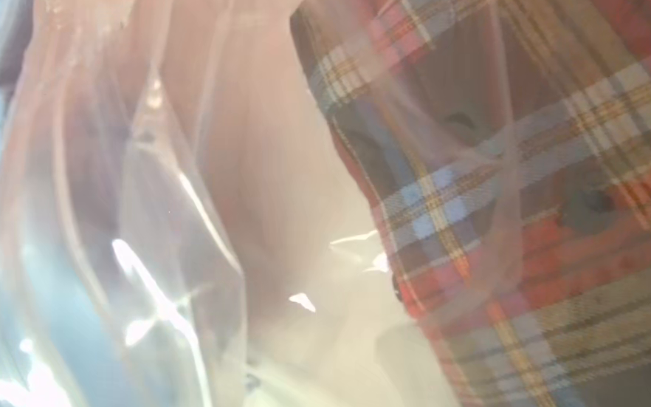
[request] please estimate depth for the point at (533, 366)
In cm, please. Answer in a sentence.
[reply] The point at (533, 366) is at a depth of 20.2 centimeters.
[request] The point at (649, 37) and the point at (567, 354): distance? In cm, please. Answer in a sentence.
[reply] The 3D distance between the point at (649, 37) and the point at (567, 354) comes to 10.1 centimeters.
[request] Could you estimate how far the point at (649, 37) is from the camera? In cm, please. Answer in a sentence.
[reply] Along the camera's viewing axis, the point at (649, 37) is 18.3 centimeters out.
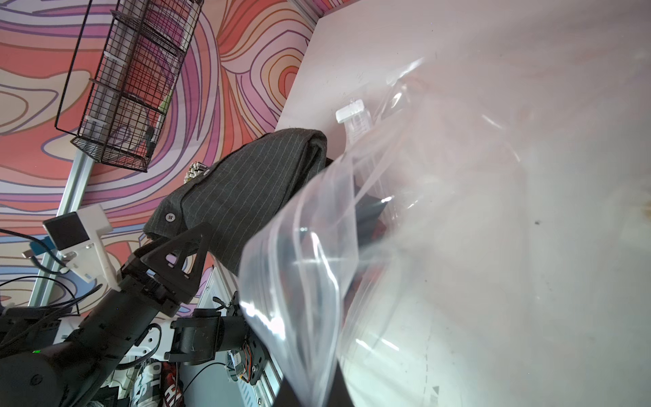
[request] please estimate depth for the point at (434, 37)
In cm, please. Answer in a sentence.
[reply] The point at (434, 37) is at a depth of 35.9 centimeters.
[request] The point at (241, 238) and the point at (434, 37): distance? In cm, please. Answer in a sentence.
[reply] The 3D distance between the point at (241, 238) and the point at (434, 37) comes to 41.2 centimeters.
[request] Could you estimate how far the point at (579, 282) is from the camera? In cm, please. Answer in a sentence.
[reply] Along the camera's viewing axis, the point at (579, 282) is 19.0 centimeters out.
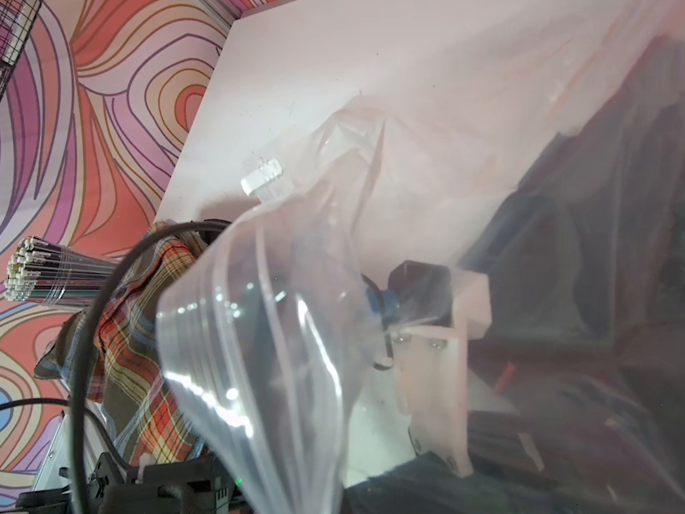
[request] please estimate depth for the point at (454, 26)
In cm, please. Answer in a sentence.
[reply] The point at (454, 26) is at a depth of 38.0 centimeters.
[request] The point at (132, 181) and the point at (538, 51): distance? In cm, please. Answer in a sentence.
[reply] The 3D distance between the point at (132, 181) and the point at (538, 51) comes to 68.0 centimeters.
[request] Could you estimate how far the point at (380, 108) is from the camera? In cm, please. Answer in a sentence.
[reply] Along the camera's viewing axis, the point at (380, 108) is 40.2 centimeters out.
